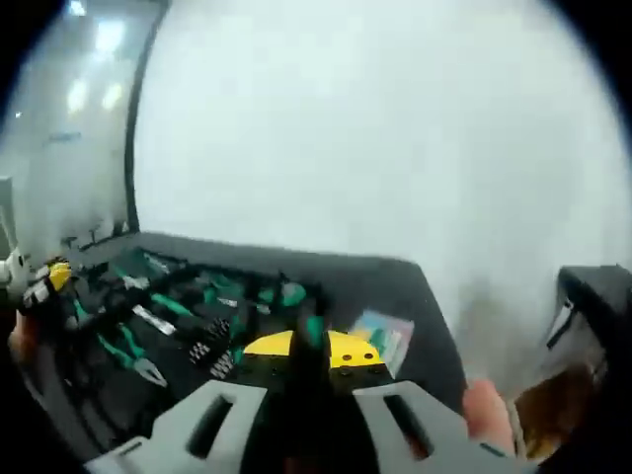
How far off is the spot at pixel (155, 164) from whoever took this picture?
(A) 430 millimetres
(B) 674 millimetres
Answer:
B
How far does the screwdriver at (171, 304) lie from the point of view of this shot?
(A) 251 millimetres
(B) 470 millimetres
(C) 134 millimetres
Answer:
A
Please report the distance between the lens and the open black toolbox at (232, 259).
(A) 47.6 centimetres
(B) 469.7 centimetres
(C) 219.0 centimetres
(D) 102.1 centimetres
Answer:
A
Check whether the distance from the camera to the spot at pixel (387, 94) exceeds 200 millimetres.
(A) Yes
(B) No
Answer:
A
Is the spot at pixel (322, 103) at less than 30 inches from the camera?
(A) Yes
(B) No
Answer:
A
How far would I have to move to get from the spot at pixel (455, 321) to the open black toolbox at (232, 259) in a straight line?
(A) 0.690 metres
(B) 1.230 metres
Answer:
A
